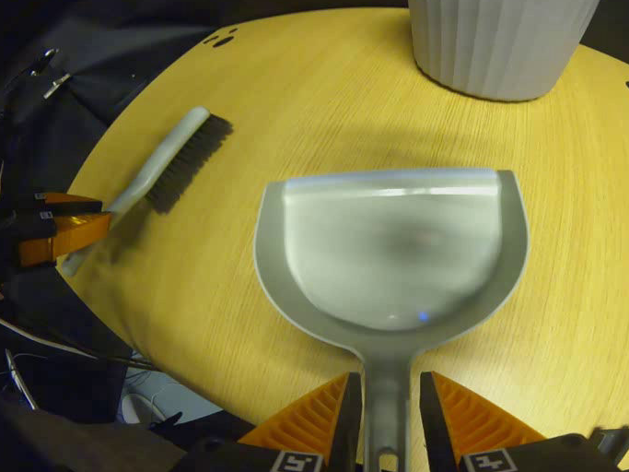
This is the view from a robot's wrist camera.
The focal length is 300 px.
Between the small wooden bench at (626,236) and the point at (623,327), the lens is nearest to the point at (623,327).
As far as I can tell, the point at (298,348) is 8.7 inches from the camera.
In this image, the depth of the point at (250,212) is roughly 11.0 inches.
When the point at (460,36) and the point at (494,430) are compared by camera distance, the farther is the point at (460,36).
The point at (482,53) has a depth from the camera of 7.8 inches.
The z-distance from the camera to the point at (239,372) is 8.9 inches.
